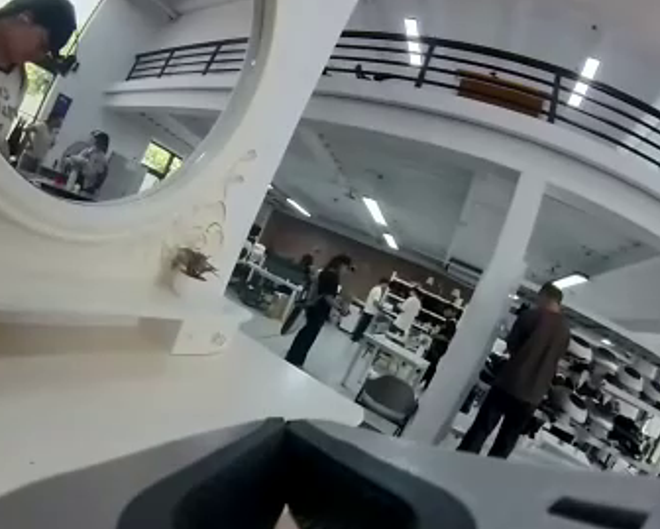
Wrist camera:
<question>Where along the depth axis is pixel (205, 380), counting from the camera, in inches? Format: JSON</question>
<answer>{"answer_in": 16.9}</answer>
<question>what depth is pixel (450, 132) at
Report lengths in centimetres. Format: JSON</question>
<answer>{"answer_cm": 232.6}</answer>
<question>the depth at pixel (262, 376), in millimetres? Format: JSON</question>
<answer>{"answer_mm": 551}</answer>
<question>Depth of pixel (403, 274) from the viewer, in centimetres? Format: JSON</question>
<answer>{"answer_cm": 506.5}</answer>
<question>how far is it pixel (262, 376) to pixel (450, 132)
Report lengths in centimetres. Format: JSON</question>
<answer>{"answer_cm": 248.5}</answer>
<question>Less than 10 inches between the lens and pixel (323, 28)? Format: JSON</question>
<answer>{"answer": false}</answer>
